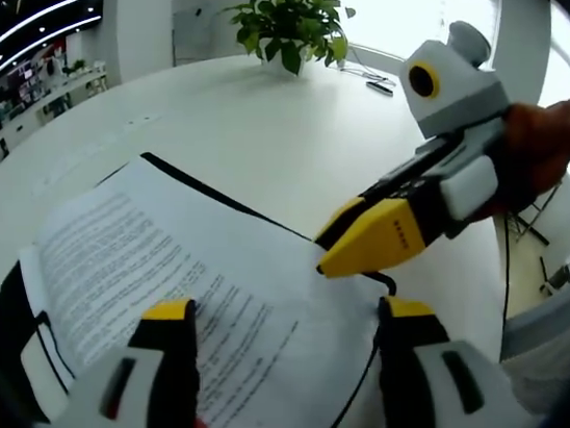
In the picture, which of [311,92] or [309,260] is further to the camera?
[311,92]

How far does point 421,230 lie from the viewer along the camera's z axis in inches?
3.40

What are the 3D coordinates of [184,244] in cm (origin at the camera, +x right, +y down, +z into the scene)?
(-7.5, 2.3, 15.2)

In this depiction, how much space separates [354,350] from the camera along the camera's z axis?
0.344 feet

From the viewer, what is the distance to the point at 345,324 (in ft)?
0.38

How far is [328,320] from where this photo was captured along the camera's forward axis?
0.389ft

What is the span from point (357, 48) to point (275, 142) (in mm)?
2088

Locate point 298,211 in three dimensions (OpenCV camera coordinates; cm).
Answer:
(1.2, -0.2, 19.7)

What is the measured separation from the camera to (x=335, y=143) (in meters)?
0.30

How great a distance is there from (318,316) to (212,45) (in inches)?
125.11

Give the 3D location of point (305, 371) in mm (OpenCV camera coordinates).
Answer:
(11, 87, 98)

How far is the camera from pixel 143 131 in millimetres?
288

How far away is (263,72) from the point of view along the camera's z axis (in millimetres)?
632

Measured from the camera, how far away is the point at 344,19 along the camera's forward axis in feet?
4.74

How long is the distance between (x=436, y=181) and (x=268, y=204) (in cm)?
14.4

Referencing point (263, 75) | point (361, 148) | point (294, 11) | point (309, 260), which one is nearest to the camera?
point (309, 260)

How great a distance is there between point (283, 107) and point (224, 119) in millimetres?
121

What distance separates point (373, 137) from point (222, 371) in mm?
364

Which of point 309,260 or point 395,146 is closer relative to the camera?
point 309,260

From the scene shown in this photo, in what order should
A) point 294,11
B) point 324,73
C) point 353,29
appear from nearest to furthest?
point 294,11, point 324,73, point 353,29

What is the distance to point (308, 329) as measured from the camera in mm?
115

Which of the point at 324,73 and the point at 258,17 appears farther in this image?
the point at 324,73

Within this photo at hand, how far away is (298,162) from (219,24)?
294.2cm
